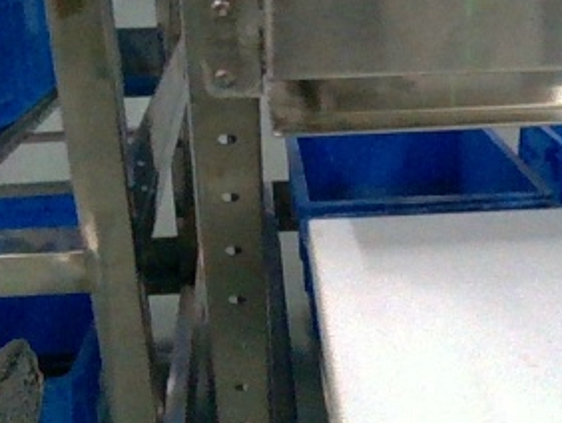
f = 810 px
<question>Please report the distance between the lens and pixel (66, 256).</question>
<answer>615 millimetres.</answer>
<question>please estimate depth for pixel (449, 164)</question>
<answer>1436 millimetres.</answer>
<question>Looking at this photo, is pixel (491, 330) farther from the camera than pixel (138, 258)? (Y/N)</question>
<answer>N.</answer>
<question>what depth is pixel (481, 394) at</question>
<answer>394 millimetres.</answer>
